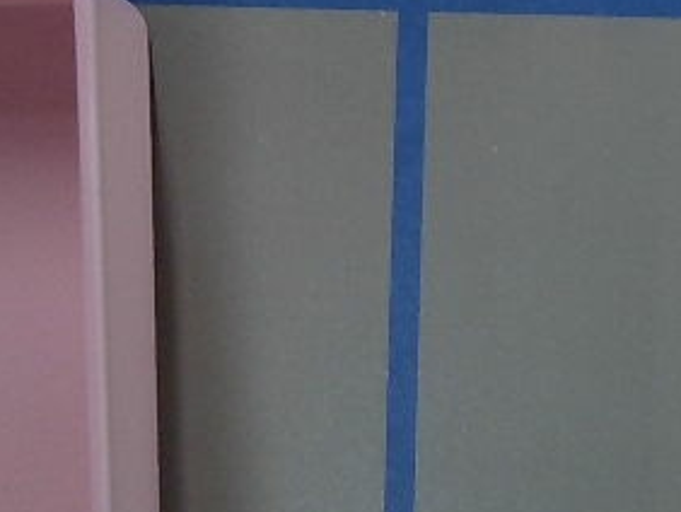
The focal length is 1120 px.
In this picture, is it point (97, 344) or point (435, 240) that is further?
point (435, 240)

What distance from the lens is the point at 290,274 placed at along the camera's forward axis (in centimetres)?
37.3

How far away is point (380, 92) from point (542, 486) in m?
0.143

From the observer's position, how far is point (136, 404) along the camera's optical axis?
1.086 ft

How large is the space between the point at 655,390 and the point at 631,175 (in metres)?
0.073

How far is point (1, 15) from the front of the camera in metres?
0.359

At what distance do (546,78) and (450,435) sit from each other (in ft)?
0.406

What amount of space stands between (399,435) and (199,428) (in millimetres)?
67

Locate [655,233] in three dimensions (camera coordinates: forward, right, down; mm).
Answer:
(365, 104, -7)

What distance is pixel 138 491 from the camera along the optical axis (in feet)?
1.102

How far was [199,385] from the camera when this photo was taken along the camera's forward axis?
1.249 ft

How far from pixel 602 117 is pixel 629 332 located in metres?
0.073

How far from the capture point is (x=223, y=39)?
360 millimetres

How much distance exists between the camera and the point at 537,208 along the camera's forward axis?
0.366 meters

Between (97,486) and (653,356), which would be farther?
(653,356)

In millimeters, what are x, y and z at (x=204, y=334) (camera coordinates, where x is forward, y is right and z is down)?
(378, -45, 25)

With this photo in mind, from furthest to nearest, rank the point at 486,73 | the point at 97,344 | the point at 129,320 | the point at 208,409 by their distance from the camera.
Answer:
1. the point at 208,409
2. the point at 486,73
3. the point at 129,320
4. the point at 97,344

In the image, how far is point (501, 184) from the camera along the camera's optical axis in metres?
0.365

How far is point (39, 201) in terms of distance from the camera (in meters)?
0.369

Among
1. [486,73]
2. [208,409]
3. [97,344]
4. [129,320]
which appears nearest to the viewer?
[97,344]

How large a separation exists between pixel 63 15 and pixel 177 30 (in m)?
0.036

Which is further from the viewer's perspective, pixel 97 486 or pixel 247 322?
pixel 247 322

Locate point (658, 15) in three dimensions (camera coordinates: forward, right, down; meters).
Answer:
(0.353, 0.104, -0.078)
